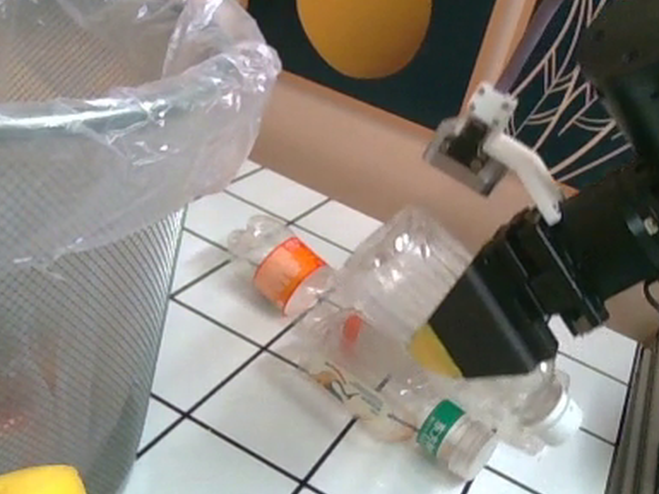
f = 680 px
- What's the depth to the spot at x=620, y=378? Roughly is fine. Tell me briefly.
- Somewhere near 648 mm.
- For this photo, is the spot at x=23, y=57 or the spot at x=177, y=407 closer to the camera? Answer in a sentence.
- The spot at x=23, y=57 is the nearer one.
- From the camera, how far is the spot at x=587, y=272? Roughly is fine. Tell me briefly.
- About 320 mm.
